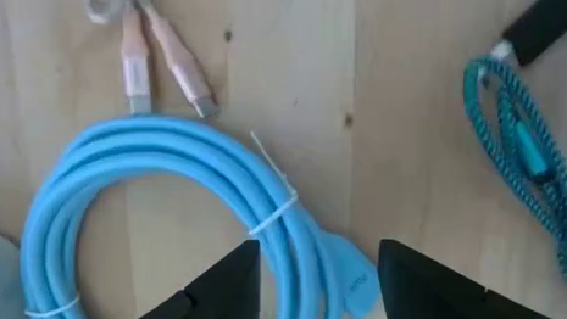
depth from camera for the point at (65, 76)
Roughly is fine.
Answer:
16 cm or so.
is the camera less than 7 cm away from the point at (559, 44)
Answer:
No.
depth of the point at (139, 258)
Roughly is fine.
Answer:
I'd say 17 cm.
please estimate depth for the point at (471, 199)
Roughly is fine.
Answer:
I'd estimate 14 cm.
